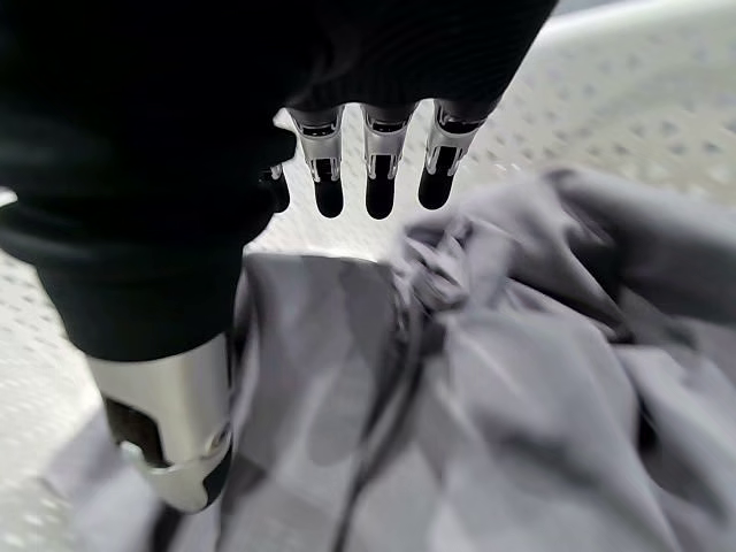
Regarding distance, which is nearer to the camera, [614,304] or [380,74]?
[380,74]

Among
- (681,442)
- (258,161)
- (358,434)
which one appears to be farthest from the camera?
(358,434)

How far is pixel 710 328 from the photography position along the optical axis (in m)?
0.138

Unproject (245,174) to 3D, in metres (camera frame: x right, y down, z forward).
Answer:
(-0.018, -0.020, 0.062)

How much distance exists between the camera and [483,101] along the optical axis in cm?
8.7

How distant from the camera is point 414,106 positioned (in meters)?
0.116

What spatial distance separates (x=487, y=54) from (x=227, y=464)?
0.108 m

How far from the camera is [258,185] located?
0.219ft

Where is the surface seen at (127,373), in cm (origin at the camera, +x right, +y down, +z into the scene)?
(-4.5, 1.7, 7.4)

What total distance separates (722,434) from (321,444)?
0.144 m

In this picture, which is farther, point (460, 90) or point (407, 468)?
point (407, 468)

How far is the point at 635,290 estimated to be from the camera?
0.154 m

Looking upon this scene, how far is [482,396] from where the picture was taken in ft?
0.462

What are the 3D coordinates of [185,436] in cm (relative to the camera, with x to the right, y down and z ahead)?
(-3.6, 3.2, 8.0)

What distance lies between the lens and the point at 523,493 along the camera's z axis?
12.5 centimetres

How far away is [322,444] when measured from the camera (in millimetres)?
163

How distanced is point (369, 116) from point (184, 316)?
0.096 m

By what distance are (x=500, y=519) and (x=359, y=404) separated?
0.070 m

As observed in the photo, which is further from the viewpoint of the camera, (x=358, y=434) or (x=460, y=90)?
(x=358, y=434)

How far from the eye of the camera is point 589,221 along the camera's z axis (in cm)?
15.7

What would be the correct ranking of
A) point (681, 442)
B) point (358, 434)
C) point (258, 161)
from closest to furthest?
point (258, 161)
point (681, 442)
point (358, 434)

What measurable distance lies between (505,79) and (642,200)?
10.9cm
